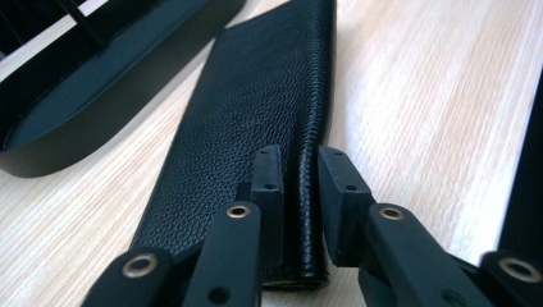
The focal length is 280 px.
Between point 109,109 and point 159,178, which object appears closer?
point 159,178

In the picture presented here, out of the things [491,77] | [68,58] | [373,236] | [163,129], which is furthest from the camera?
[68,58]

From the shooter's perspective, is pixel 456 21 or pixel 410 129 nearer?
pixel 410 129

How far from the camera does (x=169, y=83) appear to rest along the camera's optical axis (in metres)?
0.232

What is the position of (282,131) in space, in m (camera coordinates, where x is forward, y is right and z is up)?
(0.124, 0.005, 0.010)

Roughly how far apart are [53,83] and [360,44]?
308 millimetres

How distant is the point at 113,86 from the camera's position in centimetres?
19.8

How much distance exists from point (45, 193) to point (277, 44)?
193mm

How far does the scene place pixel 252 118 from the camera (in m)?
0.144

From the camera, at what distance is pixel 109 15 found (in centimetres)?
31.4

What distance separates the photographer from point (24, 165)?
19.8cm

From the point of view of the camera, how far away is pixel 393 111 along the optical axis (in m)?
0.148

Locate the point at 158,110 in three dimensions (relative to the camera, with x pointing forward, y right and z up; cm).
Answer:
(21.5, -8.8, 3.3)

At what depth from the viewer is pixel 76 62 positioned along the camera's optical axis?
30.1 centimetres

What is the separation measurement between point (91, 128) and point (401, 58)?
0.703ft

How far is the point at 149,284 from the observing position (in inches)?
2.01

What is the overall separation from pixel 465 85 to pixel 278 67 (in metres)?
0.101
